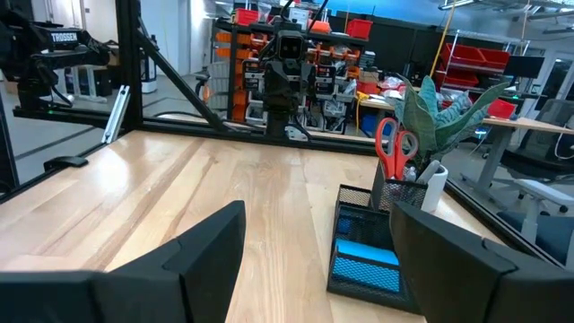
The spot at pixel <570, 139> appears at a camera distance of 2.5 m.
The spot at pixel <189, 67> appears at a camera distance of 5.4 m.
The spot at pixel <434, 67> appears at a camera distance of 4.3 m.
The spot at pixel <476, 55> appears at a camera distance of 4.3 m.
